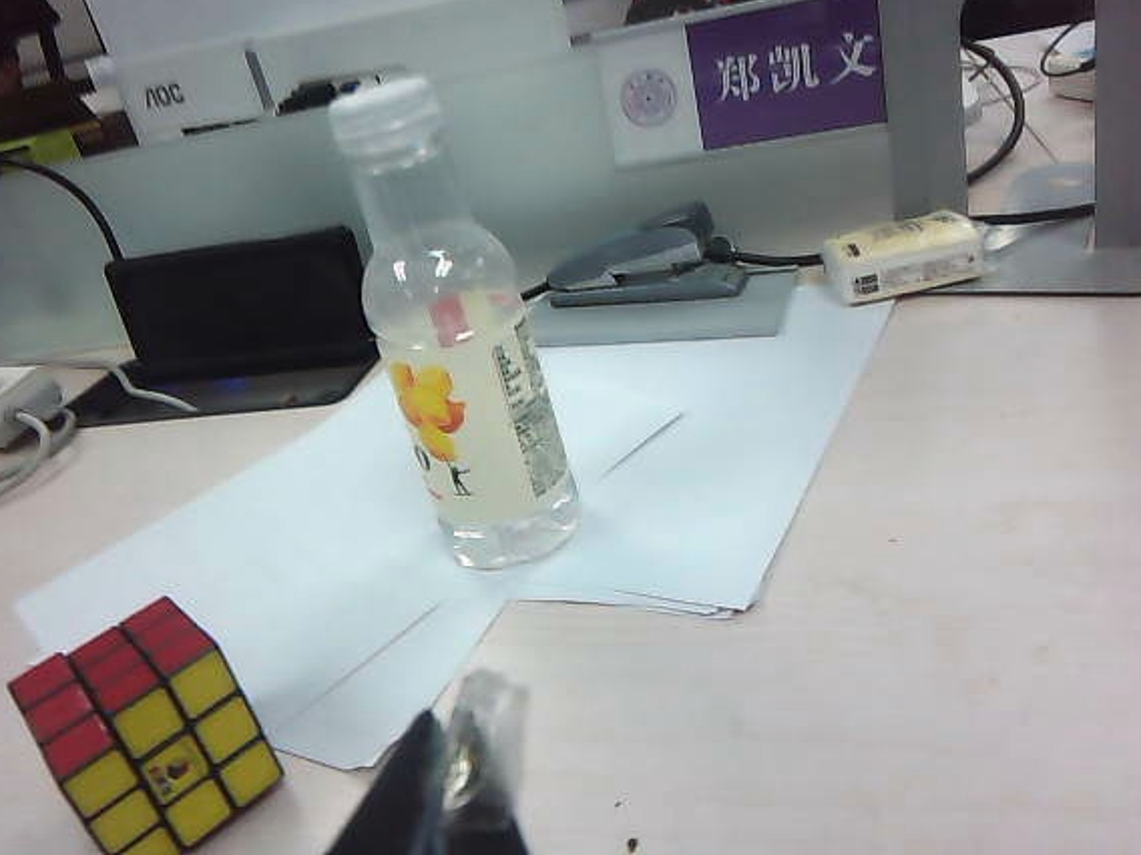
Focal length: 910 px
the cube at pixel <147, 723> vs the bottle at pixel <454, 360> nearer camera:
cube
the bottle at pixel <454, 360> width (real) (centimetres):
6
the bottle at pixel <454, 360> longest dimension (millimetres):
202
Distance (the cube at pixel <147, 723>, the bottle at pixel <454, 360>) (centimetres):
16
